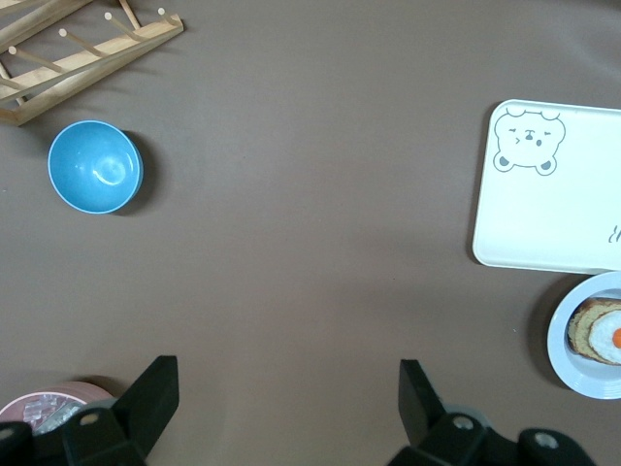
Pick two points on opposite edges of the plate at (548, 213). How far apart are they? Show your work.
True span ≈ 26.8 cm
Opposite edges: (545, 269), (559, 104)
Span in the image = √((559 − 545)² + (269 − 104)²) = 166 px
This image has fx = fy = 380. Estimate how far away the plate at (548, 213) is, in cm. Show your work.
Distance from the camera = focal length × true span / span in the image = 380 × 26.8 / 166 = 61.3 cm
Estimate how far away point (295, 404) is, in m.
0.651
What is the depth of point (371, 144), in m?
0.600
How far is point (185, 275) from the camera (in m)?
0.622
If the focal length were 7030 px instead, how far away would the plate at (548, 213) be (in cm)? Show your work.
Distance from the camera = focal length × true span / span in the image = 7030 × 26.8 / 166 = 1135.0 cm
